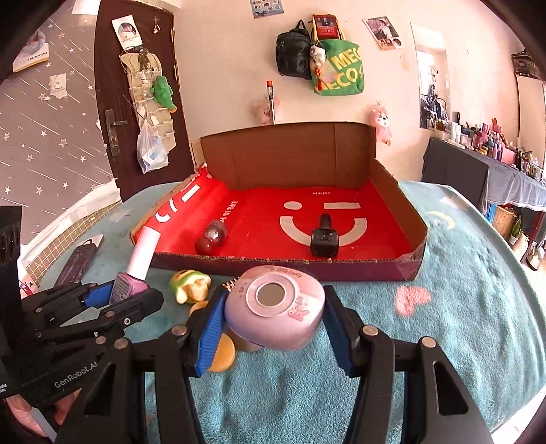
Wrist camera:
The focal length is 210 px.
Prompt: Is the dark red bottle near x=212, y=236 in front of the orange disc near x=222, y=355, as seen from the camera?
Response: No.

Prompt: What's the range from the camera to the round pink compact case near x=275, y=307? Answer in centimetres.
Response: 9.6 centimetres.

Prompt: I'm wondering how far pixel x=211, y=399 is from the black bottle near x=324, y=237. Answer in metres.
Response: 0.211 metres.

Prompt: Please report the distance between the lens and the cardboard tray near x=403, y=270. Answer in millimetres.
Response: 183 millimetres.

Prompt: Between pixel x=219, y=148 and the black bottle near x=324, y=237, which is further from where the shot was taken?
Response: Pixel x=219, y=148.

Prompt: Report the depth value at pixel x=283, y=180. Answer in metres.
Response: 0.426 metres.

